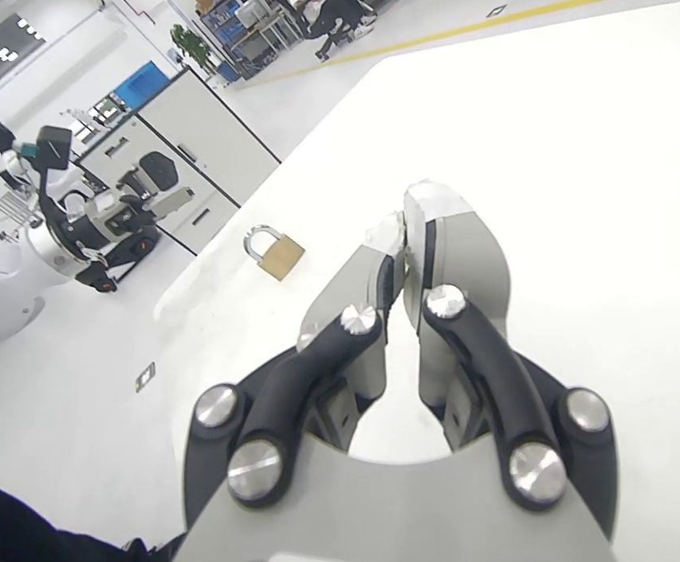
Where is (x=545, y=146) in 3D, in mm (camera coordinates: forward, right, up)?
(279, 166, 105)

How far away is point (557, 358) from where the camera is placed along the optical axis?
0.196 meters

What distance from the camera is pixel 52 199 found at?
0.468 metres

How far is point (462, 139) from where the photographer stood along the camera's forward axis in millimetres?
360

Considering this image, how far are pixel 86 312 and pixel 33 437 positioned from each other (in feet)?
4.058

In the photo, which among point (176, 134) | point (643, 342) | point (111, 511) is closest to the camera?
point (643, 342)

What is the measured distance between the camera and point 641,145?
0.221m

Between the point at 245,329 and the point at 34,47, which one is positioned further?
the point at 34,47

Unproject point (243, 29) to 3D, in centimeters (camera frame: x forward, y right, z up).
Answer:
(522.8, -145.1, 366.9)

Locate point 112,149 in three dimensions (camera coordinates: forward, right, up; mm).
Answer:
(2046, -1211, 694)

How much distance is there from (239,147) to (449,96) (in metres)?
2.206

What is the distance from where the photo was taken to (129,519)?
155.7 cm

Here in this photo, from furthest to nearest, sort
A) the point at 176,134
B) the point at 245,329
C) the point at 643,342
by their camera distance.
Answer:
the point at 176,134 → the point at 245,329 → the point at 643,342

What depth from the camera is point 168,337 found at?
21.99 inches

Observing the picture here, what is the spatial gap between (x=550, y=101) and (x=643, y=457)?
0.283 m

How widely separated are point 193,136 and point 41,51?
462.0cm

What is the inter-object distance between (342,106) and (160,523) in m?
1.494

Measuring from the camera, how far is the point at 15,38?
15.806 feet

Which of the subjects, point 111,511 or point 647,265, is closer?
point 647,265

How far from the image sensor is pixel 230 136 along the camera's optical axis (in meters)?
2.351

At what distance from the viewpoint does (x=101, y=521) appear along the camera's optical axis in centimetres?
165.8

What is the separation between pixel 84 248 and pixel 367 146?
370mm

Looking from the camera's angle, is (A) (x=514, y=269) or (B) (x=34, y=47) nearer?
(A) (x=514, y=269)
